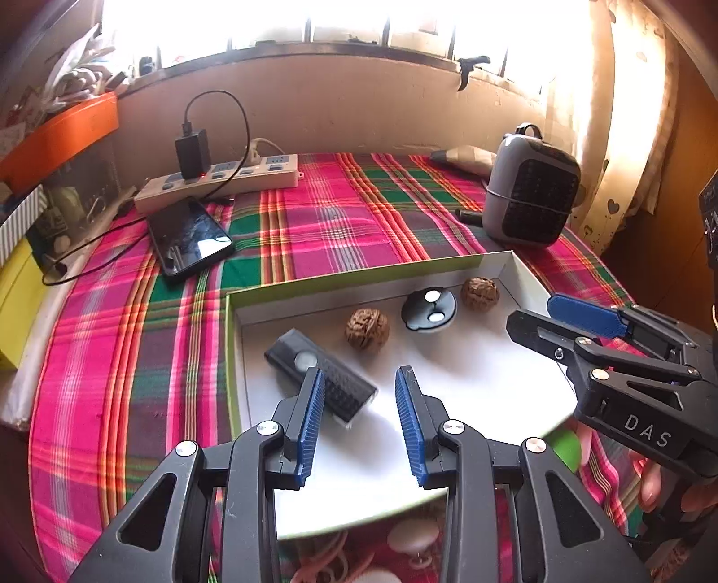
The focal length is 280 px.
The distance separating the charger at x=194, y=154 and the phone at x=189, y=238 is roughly 6in.
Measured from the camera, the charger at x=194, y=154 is 11in away.
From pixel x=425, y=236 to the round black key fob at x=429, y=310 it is 5in.
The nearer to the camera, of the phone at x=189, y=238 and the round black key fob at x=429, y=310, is the round black key fob.
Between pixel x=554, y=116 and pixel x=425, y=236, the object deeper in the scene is pixel x=554, y=116.
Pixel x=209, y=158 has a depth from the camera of 13in.
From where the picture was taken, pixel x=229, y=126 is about 15in away.
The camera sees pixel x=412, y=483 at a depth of 5in.
